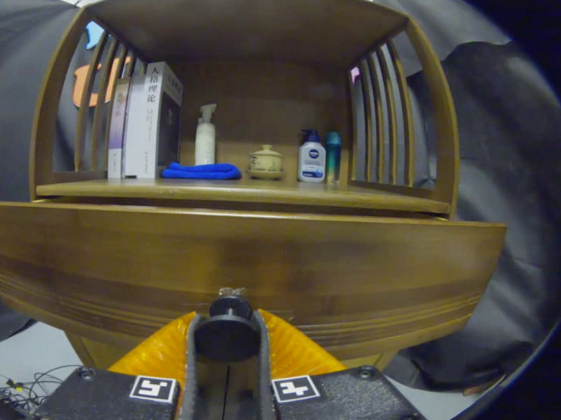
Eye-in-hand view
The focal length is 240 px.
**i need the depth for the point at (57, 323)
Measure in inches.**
around 4.6in

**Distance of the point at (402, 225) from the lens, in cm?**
around 14.9cm

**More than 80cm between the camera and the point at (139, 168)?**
no

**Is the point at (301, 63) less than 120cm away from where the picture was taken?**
yes

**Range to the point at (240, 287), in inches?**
around 5.4in

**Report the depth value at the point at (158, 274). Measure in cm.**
around 12.9cm

